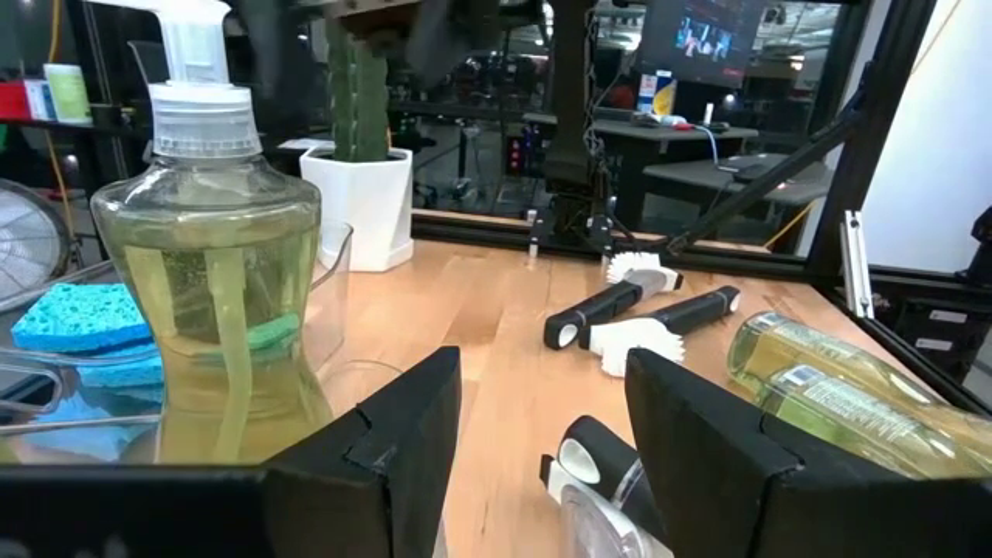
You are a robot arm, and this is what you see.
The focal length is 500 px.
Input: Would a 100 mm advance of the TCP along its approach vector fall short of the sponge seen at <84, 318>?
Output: Yes
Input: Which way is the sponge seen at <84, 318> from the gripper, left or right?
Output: left
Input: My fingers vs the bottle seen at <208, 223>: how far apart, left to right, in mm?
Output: left by 94
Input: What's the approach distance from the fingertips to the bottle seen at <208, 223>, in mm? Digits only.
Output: 44
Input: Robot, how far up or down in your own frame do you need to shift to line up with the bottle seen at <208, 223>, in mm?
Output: up by 23
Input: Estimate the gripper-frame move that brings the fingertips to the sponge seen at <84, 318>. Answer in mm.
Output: left by 273, down by 72 and forward by 189
